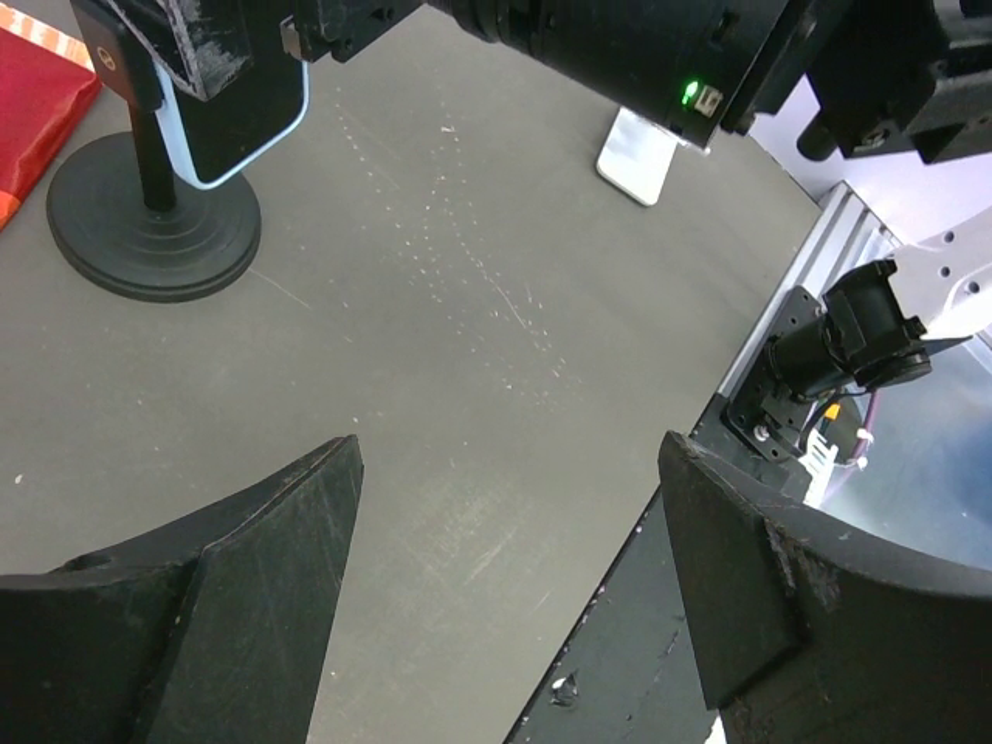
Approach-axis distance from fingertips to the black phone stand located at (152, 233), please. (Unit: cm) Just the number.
20.0

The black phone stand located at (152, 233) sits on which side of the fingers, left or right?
left

